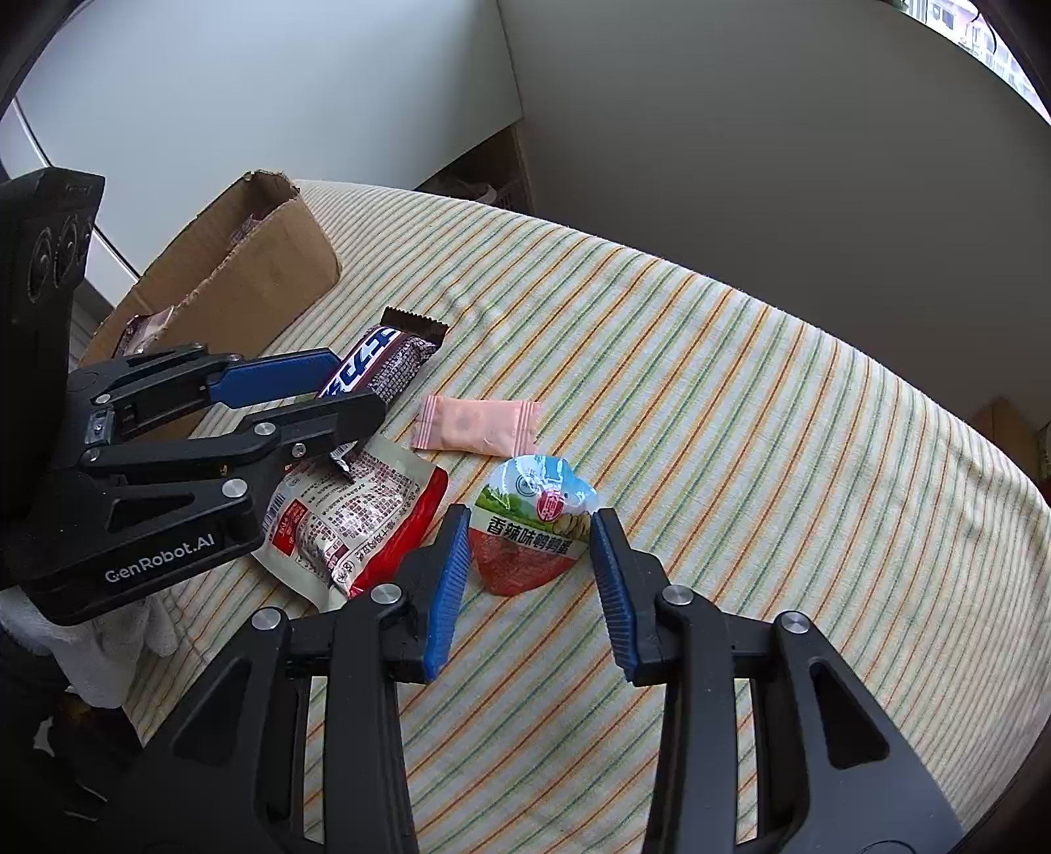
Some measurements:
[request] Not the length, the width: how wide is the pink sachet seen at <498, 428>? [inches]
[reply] 0.8
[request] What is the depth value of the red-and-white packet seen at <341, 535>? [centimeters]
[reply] 12.7
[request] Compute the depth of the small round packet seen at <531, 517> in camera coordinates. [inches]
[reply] 4.4
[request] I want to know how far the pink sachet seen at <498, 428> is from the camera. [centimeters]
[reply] 14.7
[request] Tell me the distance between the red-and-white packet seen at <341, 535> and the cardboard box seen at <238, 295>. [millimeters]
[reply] 140
